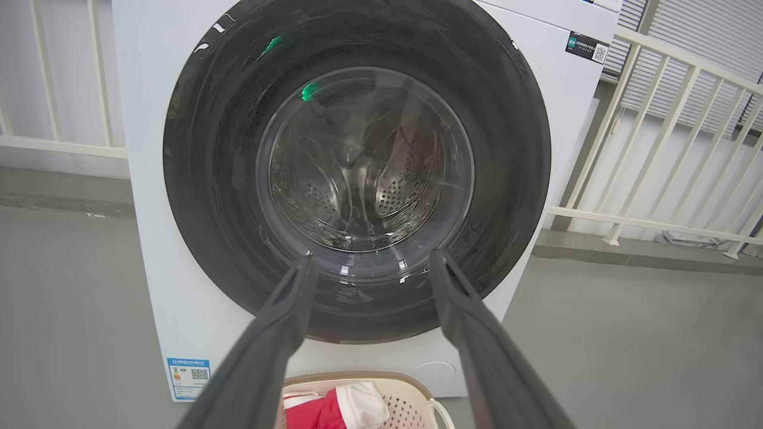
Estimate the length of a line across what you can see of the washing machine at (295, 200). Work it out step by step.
Physical size ≈ 49.1 cm
Edges: (135, 200), (547, 200)
Size in the image = 547 − 135 = 412 px
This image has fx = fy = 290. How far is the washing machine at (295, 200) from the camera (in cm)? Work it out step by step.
Depth = focal length × physical size ÷ size in the image = 290 × 49.1 ÷ 412 = 34.6 cm
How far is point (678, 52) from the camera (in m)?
0.993
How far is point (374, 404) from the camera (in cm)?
41.8
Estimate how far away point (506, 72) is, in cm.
31.0
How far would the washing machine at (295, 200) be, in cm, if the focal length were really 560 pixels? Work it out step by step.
Depth = focal length × physical size ÷ size in the image = 560 × 49.1 ÷ 412 = 66.7 cm
